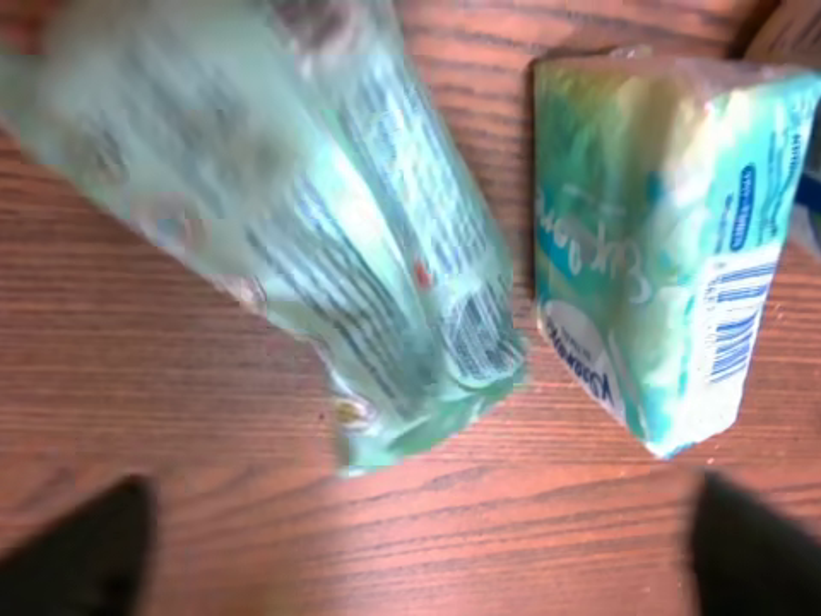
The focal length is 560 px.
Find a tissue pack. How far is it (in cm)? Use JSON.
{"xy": [661, 240], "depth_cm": 9.4}
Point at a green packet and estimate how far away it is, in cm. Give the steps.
Pixel: (300, 223)
Endpoints: (186, 265), (402, 50)
Apparent size = √((402 - 186)² + (265 - 50)²) = 305 px
True size ≈ 6.1 cm
Distance from the camera = focal length · true size / apparent size = 560 · 6.1 / 305 = 11.2 cm
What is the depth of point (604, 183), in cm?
10.3
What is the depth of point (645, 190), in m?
0.093
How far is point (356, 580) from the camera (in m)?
0.229
